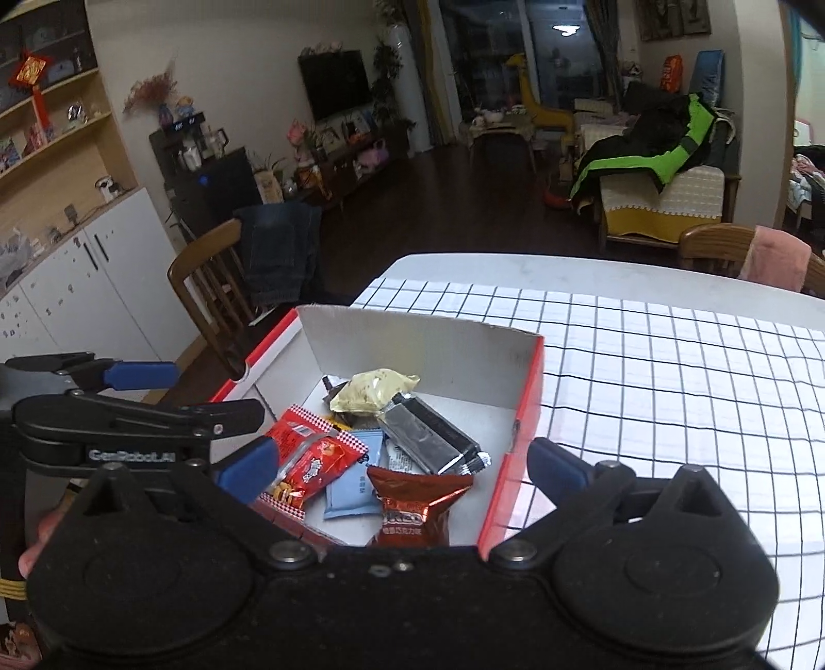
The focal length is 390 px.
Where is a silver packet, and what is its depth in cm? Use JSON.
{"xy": [428, 438], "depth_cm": 32.3}
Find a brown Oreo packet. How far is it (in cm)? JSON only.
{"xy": [421, 511], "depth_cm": 25.4}
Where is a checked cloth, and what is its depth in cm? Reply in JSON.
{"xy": [671, 387], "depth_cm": 35.8}
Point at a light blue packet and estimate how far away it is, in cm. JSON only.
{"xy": [356, 487], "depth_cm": 32.6}
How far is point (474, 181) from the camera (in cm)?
296.0
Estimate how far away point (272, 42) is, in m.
2.172
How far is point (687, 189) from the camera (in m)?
1.320
